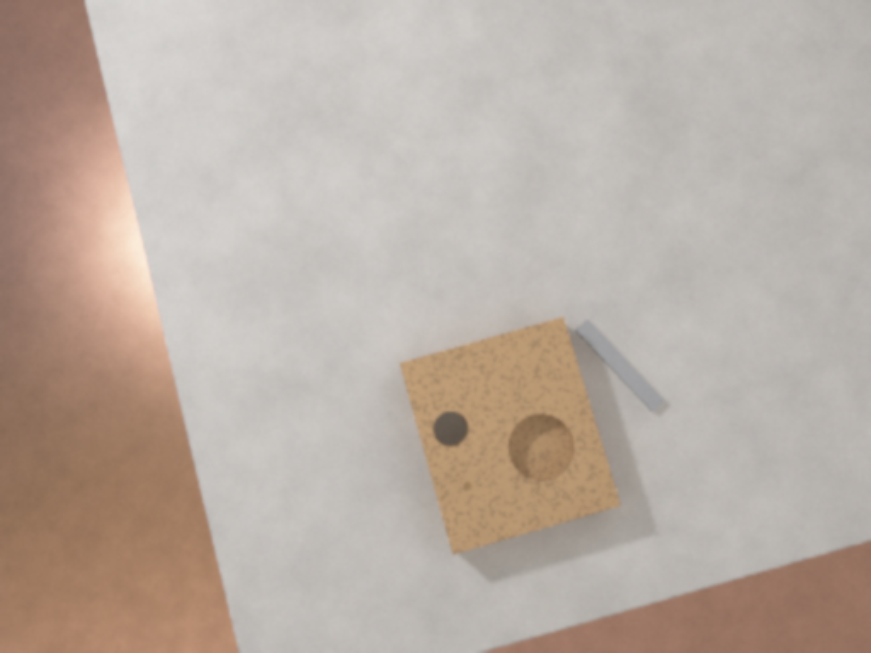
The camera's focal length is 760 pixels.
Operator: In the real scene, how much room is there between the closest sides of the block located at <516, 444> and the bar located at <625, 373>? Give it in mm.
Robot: 11
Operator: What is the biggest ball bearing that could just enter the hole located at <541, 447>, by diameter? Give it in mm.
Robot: 52
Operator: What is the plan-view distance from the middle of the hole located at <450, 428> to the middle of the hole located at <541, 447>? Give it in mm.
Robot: 72
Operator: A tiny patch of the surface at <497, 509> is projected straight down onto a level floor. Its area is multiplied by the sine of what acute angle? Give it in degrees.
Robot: 90
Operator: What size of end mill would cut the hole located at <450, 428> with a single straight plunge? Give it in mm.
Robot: 28
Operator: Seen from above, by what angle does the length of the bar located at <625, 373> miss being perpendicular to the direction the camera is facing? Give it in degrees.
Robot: 48
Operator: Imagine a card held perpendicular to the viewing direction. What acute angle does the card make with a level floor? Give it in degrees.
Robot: 7
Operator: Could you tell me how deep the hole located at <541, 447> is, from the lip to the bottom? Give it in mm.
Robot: 14
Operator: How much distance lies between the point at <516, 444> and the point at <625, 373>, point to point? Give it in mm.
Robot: 108
